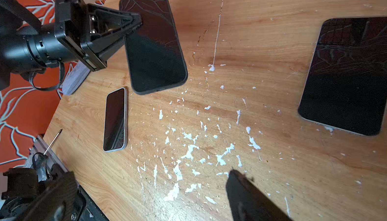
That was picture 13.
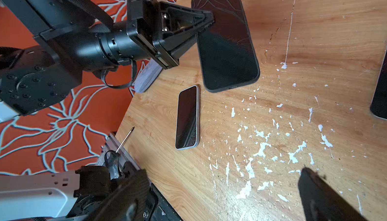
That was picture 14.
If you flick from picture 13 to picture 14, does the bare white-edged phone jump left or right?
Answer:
right
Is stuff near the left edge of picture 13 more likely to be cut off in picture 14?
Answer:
no
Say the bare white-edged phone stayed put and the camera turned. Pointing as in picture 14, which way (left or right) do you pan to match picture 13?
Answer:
right
